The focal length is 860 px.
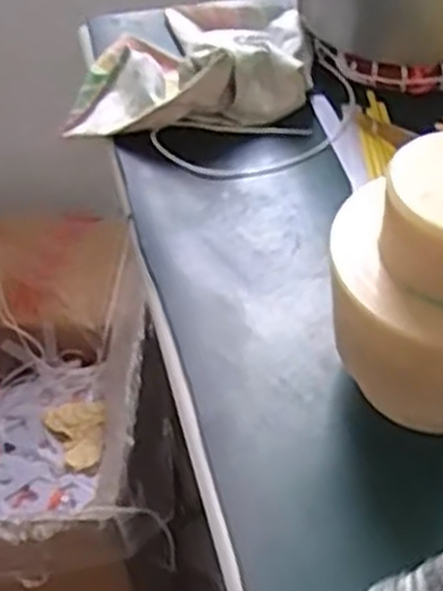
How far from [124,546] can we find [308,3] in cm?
46.4

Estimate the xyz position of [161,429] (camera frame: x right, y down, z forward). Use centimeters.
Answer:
(-5.3, 12.2, 81.0)

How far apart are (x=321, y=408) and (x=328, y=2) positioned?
1.079 feet

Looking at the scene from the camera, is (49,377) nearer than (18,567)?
No

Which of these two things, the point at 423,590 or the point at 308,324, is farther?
the point at 308,324

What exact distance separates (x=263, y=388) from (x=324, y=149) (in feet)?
0.639

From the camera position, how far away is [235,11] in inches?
25.66

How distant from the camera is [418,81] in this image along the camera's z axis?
1.954 ft

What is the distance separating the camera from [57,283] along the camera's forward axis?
107.3 cm

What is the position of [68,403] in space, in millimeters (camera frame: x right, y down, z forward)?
(-180, 127, 1068)

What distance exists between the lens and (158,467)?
2.600ft

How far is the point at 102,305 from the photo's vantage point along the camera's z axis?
3.504ft

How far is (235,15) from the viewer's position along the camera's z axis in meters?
0.646

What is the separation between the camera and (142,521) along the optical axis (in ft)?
2.519

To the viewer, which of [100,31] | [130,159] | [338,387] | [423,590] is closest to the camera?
[423,590]

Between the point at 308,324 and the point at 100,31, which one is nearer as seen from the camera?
the point at 308,324

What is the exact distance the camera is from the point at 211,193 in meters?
0.539

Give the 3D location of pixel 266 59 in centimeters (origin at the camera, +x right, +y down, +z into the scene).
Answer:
(3.0, -15.5, 56.3)

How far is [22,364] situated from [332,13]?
2.122 feet

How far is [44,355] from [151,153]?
574 mm

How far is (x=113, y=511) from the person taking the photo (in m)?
0.734

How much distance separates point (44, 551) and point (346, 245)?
1.511ft

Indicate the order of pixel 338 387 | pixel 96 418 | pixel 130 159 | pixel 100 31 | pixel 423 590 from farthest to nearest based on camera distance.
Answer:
pixel 96 418 → pixel 100 31 → pixel 130 159 → pixel 338 387 → pixel 423 590
